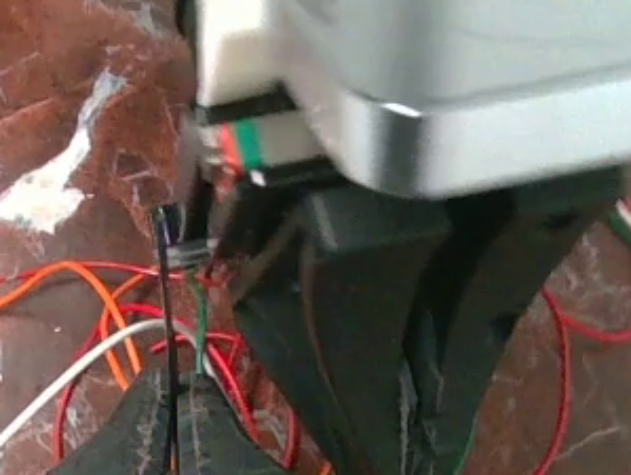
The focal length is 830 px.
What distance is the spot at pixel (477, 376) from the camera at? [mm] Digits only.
172

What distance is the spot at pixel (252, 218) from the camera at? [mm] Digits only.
140

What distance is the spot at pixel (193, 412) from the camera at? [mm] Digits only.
114

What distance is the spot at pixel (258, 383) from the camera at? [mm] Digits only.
238

